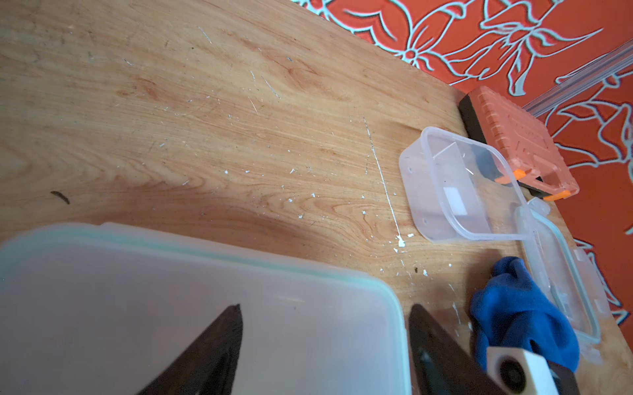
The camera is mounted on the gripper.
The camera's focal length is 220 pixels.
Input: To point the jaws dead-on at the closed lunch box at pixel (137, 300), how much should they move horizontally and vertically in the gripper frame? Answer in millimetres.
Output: left by 117 and down by 34
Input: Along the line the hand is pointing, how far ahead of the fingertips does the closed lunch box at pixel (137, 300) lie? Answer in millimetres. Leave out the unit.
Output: 34
